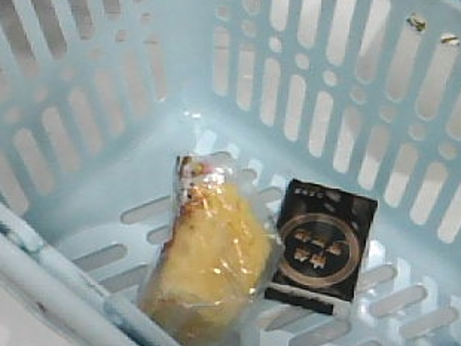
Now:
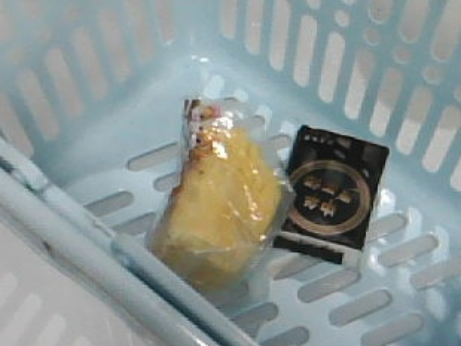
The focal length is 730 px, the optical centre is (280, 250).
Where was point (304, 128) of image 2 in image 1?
[294, 182]
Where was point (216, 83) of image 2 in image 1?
[208, 138]
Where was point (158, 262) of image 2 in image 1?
[149, 321]
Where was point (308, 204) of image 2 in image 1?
[299, 256]
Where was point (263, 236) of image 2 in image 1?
[253, 289]
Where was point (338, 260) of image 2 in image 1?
[328, 311]
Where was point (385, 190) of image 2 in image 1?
[374, 242]
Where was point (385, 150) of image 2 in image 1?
[374, 203]
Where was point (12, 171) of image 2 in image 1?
[8, 233]
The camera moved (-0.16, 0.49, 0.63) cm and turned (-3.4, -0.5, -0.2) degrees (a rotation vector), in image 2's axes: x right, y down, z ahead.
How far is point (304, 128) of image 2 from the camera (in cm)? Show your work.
Match in image 1: (294, 182)
Lens distortion: small
Without the rotation = (294, 182) rotated by (3.4, 0.5, 0.2) degrees = (301, 138)
Shift in y = 138 − 128 = 10 px
Pixels from centre = 138 − 250 = -112 px
Depth = (focal length × move down − pixels from centre × move ahead) ÷ shift = (730 × 0.49 − (-112) × 0.63) ÷ 10 = (357.7 − (-70.56)) ÷ 10 = 428.26 ÷ 10 = 42.8 cm
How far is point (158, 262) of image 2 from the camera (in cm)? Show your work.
Match in image 1: (149, 321)
Lens distortion: small
Without the rotation = (149, 321) rotated by (3.4, 0.5, 0.2) degrees = (156, 277)
Shift in y = 277 − 262 = 15 px
Pixels from centre = 277 − 250 = 27 px
Depth = (focal length × move down − pixels from centre × move ahead) ÷ shift = (730 × 0.49 − 27 × 0.63) ÷ 15 = (357.7 − 17.01) ÷ 15 = 340.69 ÷ 15 = 22.7 cm
